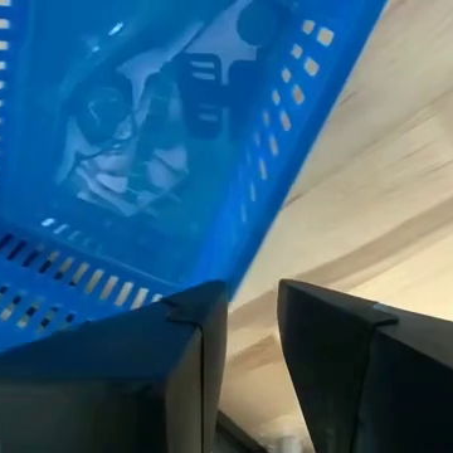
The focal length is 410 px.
**What is the separation between the fingertips and the blue basket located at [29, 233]?
Options: 0.116 m | 0.168 m**
0.116 m

